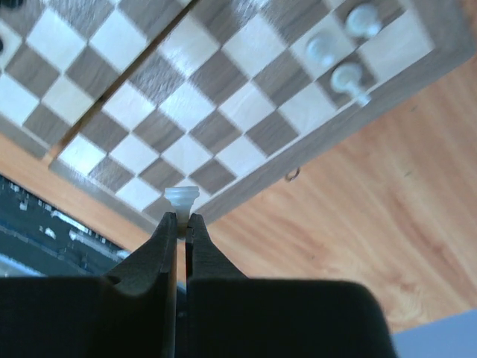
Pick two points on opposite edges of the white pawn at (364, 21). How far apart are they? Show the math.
Real size ≈ 2.0 cm
Opposite edges: (346, 21), (380, 21)
Apparent size = 380 - 346 = 34 px
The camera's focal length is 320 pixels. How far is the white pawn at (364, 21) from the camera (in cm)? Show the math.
Distance from the camera = focal length * real size / apparent size = 320 * 2.0 / 34 = 18.8 cm
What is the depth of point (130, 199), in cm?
29.1
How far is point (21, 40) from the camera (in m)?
0.209
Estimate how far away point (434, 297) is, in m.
0.405
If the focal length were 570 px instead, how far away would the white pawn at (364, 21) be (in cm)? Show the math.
Distance from the camera = focal length * real size / apparent size = 570 * 2.0 / 34 = 33.5 cm
